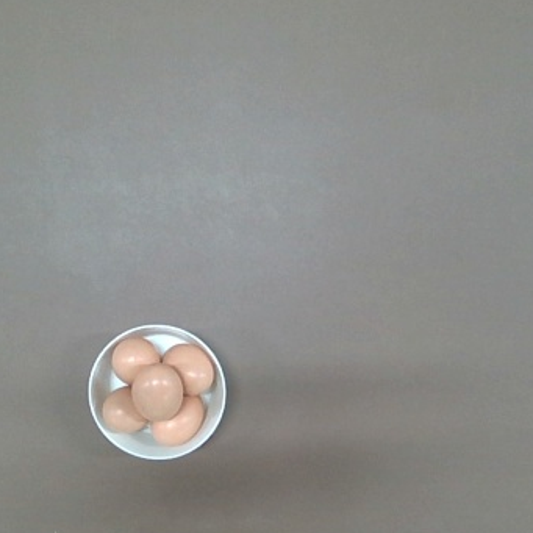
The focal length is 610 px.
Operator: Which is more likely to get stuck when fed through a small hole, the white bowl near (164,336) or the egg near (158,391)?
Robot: The white bowl.
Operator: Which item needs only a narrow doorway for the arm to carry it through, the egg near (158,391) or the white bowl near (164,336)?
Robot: The egg.
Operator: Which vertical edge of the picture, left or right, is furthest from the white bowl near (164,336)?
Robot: Right.
